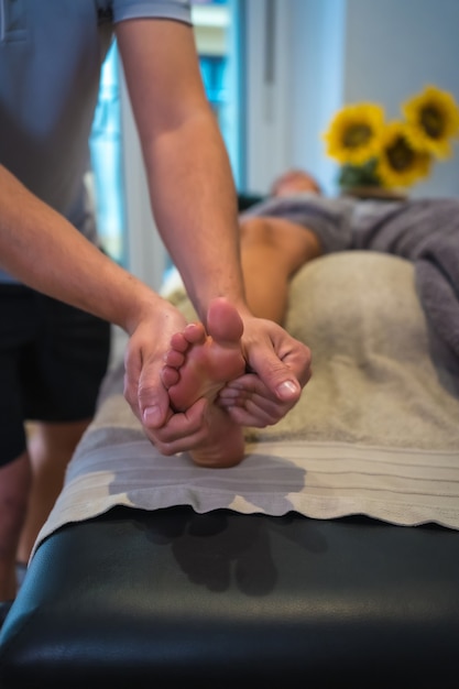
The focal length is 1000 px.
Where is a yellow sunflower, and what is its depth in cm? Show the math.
Pixel: (401, 157)
Opposite edges: (392, 122), (407, 185)
Apparent size = sqrt((407 - 392)**2 + (185 - 122)**2) = 65 px
Real size ~ 17.0 cm
Depth = focal length * real size / apparent size = 1000 * 17.0 / 65 = 261.5 cm
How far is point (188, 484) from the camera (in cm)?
122.8
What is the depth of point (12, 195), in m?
1.207
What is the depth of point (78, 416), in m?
1.781
